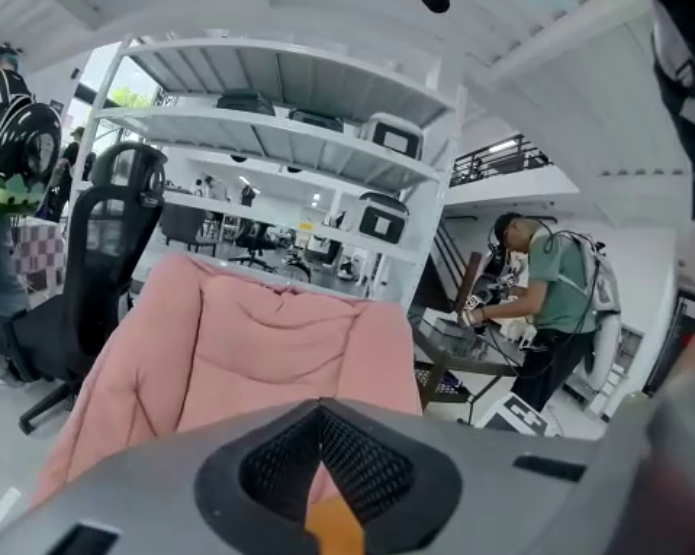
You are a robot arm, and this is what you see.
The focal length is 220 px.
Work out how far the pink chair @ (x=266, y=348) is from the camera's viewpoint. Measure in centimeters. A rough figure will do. 45 centimeters
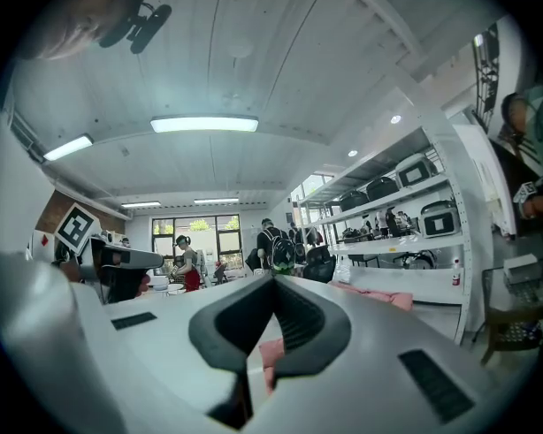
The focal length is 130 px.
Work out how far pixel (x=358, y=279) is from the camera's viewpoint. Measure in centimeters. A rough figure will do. 136 centimeters
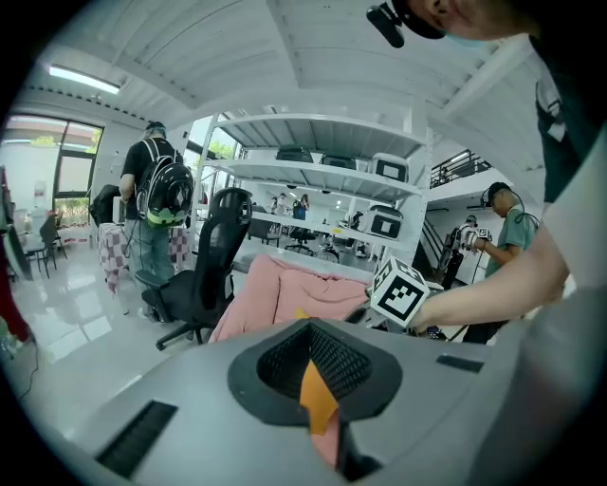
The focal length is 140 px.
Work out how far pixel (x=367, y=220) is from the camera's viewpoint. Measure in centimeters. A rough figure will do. 109 centimeters
